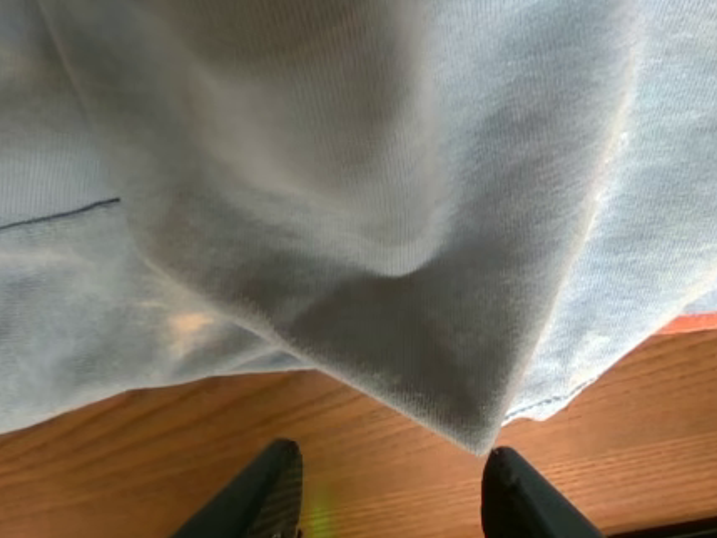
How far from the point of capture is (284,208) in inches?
4.63

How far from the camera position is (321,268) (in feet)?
0.404

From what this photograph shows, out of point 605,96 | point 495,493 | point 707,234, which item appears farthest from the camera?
point 707,234

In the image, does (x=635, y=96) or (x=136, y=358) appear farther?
(x=136, y=358)

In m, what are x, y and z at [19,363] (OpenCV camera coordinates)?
(-0.091, 0.025, 0.151)

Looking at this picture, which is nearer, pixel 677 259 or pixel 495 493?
pixel 495 493

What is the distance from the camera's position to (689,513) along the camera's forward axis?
258 mm

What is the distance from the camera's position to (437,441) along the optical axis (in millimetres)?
207

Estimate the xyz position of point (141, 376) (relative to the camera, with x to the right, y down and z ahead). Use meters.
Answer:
(-0.063, 0.032, 0.163)

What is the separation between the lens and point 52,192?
0.134 m

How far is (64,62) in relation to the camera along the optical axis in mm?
114

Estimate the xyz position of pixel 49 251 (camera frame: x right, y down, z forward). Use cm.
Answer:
(-7.9, -0.4, 14.4)

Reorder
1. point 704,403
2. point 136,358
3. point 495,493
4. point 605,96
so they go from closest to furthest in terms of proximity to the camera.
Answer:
point 495,493
point 605,96
point 136,358
point 704,403

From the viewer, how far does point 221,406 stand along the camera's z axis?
0.189 metres

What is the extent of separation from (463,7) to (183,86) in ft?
0.183

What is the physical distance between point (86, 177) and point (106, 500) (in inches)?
6.13

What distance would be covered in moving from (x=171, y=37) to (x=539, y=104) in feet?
0.238

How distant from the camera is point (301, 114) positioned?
104mm

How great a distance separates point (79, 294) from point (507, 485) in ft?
0.416

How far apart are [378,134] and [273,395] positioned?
0.364 feet

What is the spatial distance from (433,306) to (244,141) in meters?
0.054

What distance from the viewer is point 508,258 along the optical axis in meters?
0.116

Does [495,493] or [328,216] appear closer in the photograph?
[495,493]
